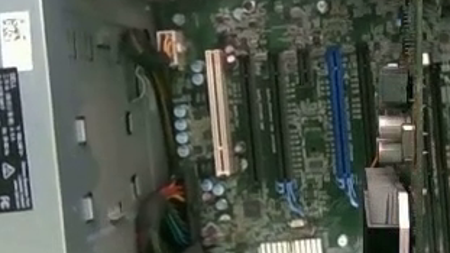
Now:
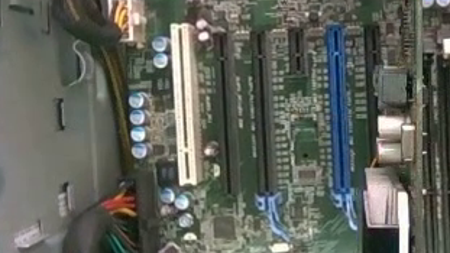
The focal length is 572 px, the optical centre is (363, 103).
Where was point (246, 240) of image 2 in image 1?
[270, 218]
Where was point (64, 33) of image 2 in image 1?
[130, 62]
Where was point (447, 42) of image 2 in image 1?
[421, 56]
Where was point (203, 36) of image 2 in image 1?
[230, 59]
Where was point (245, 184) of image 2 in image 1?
[267, 173]
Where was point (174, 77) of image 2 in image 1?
[209, 91]
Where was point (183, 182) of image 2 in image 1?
[219, 174]
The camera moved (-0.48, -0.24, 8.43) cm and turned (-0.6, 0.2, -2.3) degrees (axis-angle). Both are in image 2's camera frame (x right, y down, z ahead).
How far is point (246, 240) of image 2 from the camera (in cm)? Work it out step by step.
In image 1: (270, 218)
Lens distortion: small
With the camera's turn undone = (270, 218) rotated by (0.6, -0.2, 2.3) degrees = (264, 208)
Parallax in y = 208 - 240 = -32 px
Pixels from centre = 208 - 103 = 105 px
Depth = (focal length * move down - pixels from centre * move ahead) / parallax = (572 * (-0.24) - 105 * 8.43) / (-32) = (-137.28 - 885.15) / (-32) = -1022.43 / (-32) = 32.0 cm
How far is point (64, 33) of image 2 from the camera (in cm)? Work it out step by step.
In image 1: (130, 62)
Lens distortion: small
With the camera's turn undone = (130, 62) rotated by (0.6, -0.2, 2.3) degrees = (129, 47)
Parallax in x = 129 - 64 = 65 px
Pixels from centre = 129 - 363 = -234 px
Depth = (focal length * move right - pixels from centre * move ahead) / parallax = (572 * (-0.48) - (-234) * 8.43) / 65 = (-274.56 - (-1972.62)) / 65 = 1698.06 / 65 = 26.1 cm
